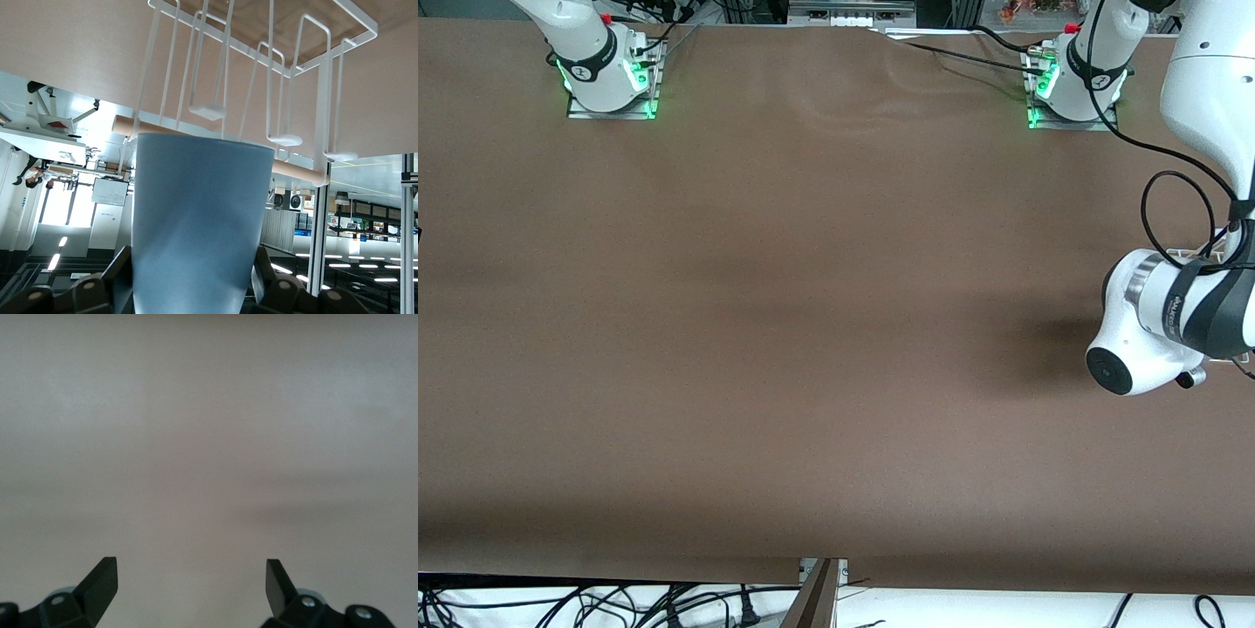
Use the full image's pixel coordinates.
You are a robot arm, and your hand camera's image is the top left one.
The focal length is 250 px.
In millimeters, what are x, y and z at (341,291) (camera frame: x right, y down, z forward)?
(53, 53, 102)

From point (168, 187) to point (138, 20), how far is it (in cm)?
29.5

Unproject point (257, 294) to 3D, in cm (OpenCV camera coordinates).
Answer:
(2.3, 6.5, 12.2)

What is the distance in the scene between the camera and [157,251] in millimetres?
113

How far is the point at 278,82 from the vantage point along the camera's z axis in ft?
1.360

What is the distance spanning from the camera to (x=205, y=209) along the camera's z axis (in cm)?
10.6

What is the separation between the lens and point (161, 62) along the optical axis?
411mm

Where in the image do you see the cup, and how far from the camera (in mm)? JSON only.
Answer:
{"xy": [199, 223], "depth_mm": 107}

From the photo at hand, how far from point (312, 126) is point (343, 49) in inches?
13.13

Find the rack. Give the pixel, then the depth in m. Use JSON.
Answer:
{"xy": [268, 85], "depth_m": 0.281}

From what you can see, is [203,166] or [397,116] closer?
[203,166]

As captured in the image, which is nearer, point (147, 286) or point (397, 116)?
point (147, 286)

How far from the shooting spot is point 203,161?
0.102 meters

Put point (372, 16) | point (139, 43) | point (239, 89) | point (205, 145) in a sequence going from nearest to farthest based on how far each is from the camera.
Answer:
point (205, 145) < point (372, 16) < point (139, 43) < point (239, 89)

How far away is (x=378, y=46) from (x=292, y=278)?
31.9 cm

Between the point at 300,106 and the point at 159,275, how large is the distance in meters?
0.476

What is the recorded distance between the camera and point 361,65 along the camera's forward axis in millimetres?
352

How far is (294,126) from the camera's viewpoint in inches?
24.88

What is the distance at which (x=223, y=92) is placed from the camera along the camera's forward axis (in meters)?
0.502
